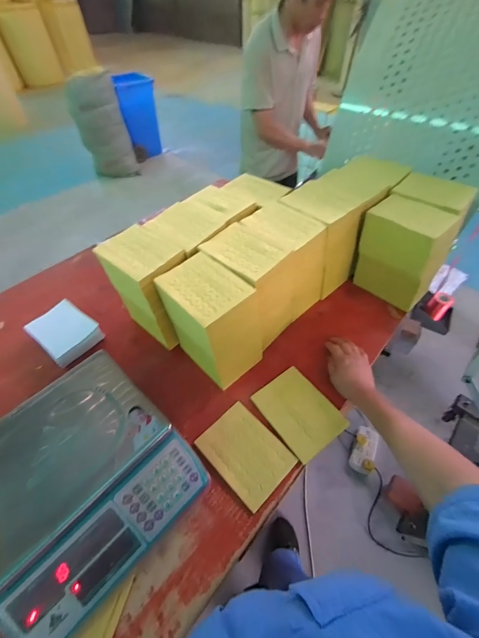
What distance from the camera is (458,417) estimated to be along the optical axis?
4.073 feet

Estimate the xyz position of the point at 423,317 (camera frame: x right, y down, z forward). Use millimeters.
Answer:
(1004, -10, 1568)

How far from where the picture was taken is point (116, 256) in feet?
1.926

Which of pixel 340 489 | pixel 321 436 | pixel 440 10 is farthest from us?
pixel 340 489

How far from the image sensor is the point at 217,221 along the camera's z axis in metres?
0.644

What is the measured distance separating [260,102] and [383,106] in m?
0.674

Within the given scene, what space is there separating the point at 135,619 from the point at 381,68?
1293 millimetres

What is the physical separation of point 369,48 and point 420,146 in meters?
0.320

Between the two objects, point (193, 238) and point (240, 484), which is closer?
point (240, 484)

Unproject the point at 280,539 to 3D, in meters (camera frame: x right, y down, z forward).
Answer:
(0.156, 0.839, 1.089)

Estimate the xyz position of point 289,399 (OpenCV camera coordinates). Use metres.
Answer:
(0.103, 0.165, 0.592)

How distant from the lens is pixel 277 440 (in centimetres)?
54.2

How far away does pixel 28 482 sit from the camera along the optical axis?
1.382 ft

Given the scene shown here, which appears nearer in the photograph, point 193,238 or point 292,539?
point 193,238

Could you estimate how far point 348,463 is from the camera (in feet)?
4.248

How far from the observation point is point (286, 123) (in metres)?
1.347

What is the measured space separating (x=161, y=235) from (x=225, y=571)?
24.20 inches

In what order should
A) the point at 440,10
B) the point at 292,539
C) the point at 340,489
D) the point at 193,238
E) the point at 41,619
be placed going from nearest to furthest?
1. the point at 41,619
2. the point at 193,238
3. the point at 440,10
4. the point at 292,539
5. the point at 340,489

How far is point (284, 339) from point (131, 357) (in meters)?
0.361

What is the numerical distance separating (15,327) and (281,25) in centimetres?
143.9

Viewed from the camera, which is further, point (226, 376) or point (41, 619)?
point (226, 376)

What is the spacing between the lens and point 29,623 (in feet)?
1.176

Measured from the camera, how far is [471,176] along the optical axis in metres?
0.754
